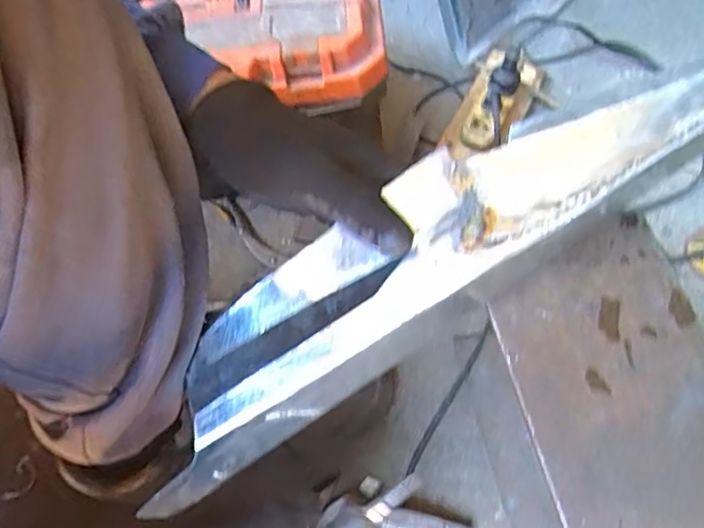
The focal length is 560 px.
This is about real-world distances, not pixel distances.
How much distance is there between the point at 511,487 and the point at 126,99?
1.539 ft

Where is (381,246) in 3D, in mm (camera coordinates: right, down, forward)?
(17, -9, 306)

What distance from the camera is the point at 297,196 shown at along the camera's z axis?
1.069 ft

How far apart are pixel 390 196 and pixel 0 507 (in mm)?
539

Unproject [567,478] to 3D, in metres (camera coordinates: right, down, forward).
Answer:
(0.121, 0.120, 0.299)

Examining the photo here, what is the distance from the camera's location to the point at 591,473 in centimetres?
29.7

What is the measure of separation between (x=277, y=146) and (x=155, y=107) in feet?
0.215

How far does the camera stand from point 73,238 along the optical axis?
26.2 centimetres

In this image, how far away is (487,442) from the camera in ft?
1.816

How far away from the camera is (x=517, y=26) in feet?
2.691

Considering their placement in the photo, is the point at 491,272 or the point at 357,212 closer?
the point at 357,212

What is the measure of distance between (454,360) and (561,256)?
10.31 inches

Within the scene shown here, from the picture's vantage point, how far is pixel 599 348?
33.0cm

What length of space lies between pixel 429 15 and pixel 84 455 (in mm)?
692

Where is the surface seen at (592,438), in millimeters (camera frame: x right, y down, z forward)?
(138, 100, 306)

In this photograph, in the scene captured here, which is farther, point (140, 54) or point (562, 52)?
point (562, 52)

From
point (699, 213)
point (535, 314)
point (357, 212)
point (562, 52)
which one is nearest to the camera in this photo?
point (357, 212)

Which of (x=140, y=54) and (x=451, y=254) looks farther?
(x=451, y=254)

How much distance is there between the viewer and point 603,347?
1.087ft

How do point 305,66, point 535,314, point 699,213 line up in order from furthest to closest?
point 699,213 > point 305,66 > point 535,314

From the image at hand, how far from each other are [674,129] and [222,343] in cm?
28.8

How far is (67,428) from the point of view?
385mm

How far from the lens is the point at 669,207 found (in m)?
0.658
